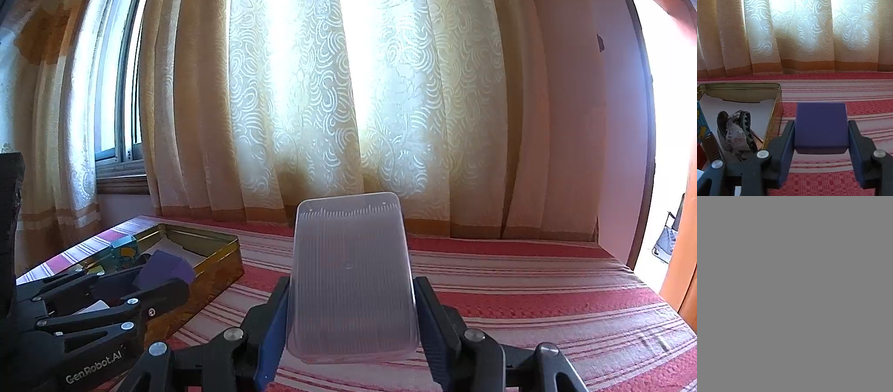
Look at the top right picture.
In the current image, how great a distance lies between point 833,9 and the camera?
387mm

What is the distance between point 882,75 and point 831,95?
0.22 metres

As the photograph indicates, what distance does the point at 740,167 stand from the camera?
76 mm

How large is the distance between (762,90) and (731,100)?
0.08 meters

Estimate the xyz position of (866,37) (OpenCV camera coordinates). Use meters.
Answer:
(0.207, -0.179, 0.399)

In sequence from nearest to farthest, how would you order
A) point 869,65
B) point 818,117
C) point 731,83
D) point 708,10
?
point 818,117, point 731,83, point 708,10, point 869,65

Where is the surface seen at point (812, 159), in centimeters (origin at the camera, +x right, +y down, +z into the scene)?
(2.1, 8.3, 19.9)

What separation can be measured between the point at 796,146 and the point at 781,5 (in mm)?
415

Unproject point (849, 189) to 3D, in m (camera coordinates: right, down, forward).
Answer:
(0.058, 0.108, 0.151)

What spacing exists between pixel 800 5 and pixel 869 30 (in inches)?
8.39

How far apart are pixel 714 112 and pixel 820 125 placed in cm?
25.5

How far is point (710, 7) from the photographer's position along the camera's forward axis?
1.140 ft

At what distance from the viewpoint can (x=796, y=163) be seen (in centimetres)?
19.5

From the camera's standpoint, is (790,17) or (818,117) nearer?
(818,117)

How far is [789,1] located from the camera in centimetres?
37.6

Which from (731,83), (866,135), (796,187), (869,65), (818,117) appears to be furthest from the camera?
(869,65)

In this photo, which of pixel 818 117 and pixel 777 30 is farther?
pixel 777 30

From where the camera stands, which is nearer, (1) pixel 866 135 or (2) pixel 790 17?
(1) pixel 866 135

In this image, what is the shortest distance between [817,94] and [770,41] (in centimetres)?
19.5

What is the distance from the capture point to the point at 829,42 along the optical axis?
41.3cm

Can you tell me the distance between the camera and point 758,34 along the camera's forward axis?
1.287 ft

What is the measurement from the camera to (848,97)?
0.34 meters

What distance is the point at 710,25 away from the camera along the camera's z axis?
376mm
